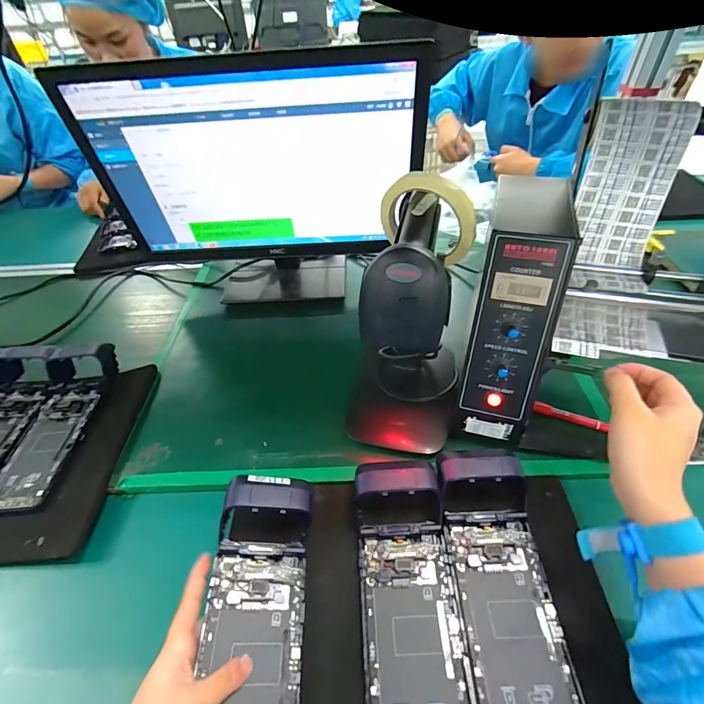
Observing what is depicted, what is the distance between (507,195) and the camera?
0.381 metres

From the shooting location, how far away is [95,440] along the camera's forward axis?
1.496 feet

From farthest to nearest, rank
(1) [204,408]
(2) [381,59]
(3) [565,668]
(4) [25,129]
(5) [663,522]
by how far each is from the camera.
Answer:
(4) [25,129]
(1) [204,408]
(2) [381,59]
(3) [565,668]
(5) [663,522]

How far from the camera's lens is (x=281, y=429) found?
464 mm

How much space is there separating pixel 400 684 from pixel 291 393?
31.8 centimetres

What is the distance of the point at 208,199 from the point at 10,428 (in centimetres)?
40.3

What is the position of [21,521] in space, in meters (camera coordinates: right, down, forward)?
(-0.338, 0.174, 0.389)

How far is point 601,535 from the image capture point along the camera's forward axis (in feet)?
1.003

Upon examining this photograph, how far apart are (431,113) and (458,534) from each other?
1.199 metres

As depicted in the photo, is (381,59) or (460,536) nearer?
(460,536)

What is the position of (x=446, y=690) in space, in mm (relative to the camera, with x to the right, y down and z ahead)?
(72, 257, 288)

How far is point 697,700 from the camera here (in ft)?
0.693

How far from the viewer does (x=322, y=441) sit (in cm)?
44.1

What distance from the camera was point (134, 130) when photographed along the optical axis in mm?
474

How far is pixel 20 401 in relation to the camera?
0.505m

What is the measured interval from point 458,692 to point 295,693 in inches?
4.88

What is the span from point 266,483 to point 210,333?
33.3 cm

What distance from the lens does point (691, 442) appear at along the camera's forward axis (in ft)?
0.924

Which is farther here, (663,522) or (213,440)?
(213,440)

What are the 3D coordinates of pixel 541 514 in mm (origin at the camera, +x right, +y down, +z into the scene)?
(196, 168, 392)

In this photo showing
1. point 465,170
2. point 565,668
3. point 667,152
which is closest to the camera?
point 565,668

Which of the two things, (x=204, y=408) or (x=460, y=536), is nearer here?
(x=460, y=536)

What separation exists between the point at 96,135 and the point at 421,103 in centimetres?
40.0
